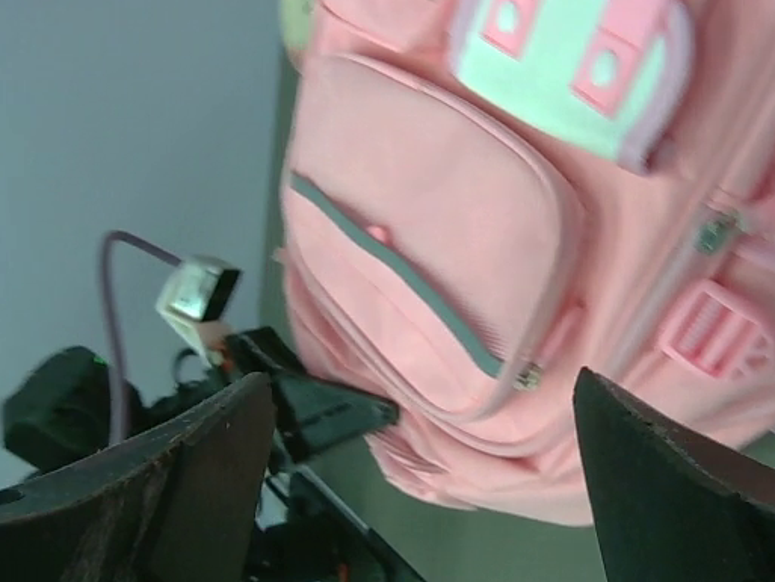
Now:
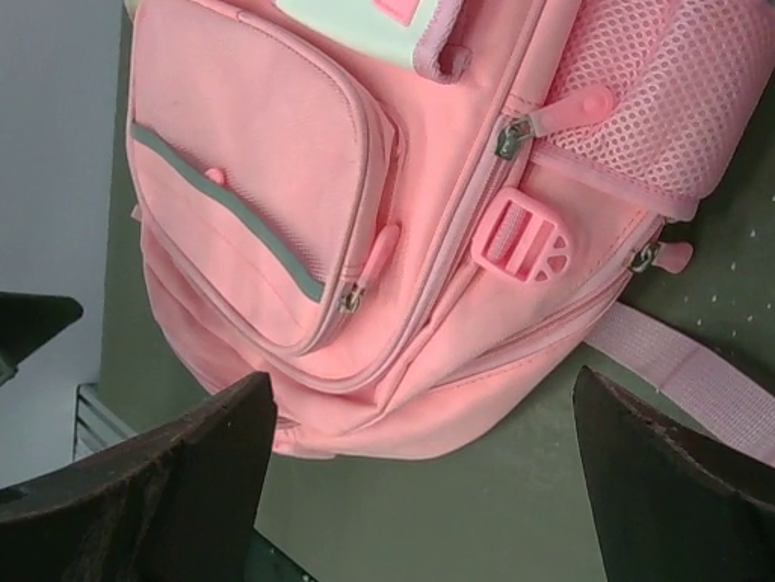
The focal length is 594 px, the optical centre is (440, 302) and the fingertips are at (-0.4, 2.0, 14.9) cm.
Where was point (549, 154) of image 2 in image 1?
[756, 248]
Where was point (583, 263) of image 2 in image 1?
out of view
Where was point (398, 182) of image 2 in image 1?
[586, 265]
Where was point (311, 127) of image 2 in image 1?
[494, 203]
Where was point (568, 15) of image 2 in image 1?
out of view
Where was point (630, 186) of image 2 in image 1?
out of view
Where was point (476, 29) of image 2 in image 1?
[686, 123]
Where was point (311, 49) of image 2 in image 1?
[499, 126]
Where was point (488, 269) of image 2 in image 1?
[675, 359]
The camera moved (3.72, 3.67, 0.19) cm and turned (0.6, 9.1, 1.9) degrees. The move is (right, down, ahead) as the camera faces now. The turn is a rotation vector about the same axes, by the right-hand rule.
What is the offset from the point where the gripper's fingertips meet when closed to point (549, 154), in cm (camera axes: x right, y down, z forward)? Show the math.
Match in image 1: (756, 248)
Lens distortion: small
Without the rotation = (756, 248) rotated by (-0.6, -9.1, -1.9) degrees = (642, 249)
Parallax in y = 249 - 154 = 95 px
Pixels from centre = 249 - 302 = -53 px
Depth = (focal length * move down - pixels from centre * move ahead) / parallax = (594 * 3.67 - (-53) * 0.19) / 95 = (2179.98 - (-10.07)) / 95 = 2190.05 / 95 = 23.1 cm
Right of the camera = (x - centre x) * depth / focal length = (549 - 440) * 23.1 / 594 = 4.2 cm
Down from the camera = (y - centre y) * depth / focal length = (154 - 302) * 23.1 / 594 = -5.8 cm
From the fingertips = (right, down, depth) - fingertips = (4.2, -5.8, 23.1) - (-0.4, 2.0, 14.9) = (4.6, -7.8, 8.2) cm
Would the fingertips close on that exact spot? no
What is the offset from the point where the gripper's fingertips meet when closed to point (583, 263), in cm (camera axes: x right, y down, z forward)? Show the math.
Match in image 1: out of view, so can't triangulate
Depth: about 23.8 cm
Right of the camera = (x - centre x) * depth / focal length = (583 - 440) * 23.8 / 594 = 5.7 cm
Down from the camera = (y - centre y) * depth / focal length = (263 - 302) * 23.8 / 594 = -1.6 cm
From the fingertips = (right, down, depth) - fingertips = (5.7, -1.6, 23.8) - (-0.4, 2.0, 14.9) = (6.1, -3.6, 8.9) cm
Would the fingertips close on that exact spot? no
